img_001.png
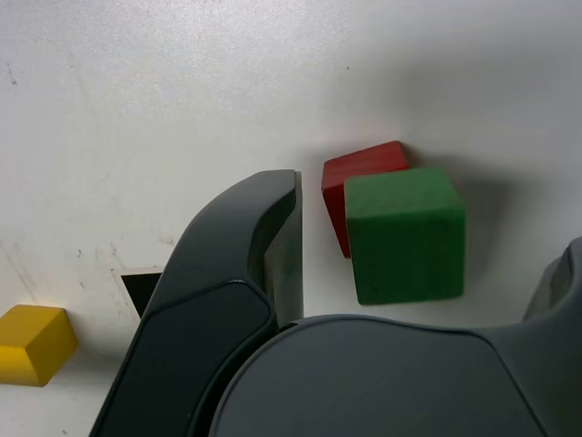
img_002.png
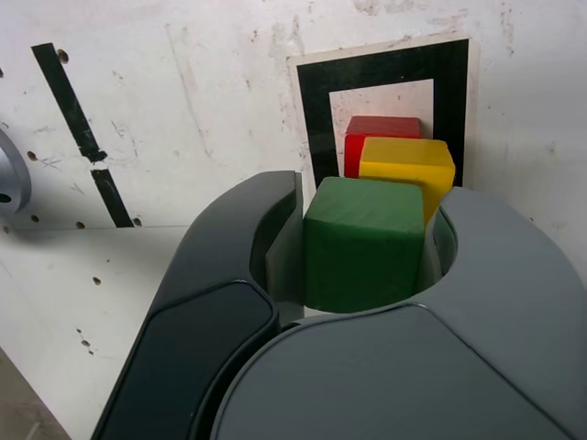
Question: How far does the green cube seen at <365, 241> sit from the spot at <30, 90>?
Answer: 29.2 centimetres.

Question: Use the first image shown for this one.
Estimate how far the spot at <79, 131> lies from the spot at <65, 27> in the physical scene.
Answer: 5.3 centimetres.

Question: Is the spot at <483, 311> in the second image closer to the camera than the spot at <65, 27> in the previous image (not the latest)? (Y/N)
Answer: Y.

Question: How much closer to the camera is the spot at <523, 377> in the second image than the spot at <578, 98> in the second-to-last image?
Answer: 11.6 centimetres.

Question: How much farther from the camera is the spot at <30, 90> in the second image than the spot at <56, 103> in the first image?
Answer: 7.1 centimetres.

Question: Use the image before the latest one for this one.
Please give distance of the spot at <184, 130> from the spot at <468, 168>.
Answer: 15.4 centimetres.

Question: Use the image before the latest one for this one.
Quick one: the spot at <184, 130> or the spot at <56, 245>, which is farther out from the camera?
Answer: The spot at <56, 245>.

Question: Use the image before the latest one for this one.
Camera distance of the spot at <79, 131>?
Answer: 20.5 centimetres.

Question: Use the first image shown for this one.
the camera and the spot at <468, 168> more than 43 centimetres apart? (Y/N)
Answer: N.

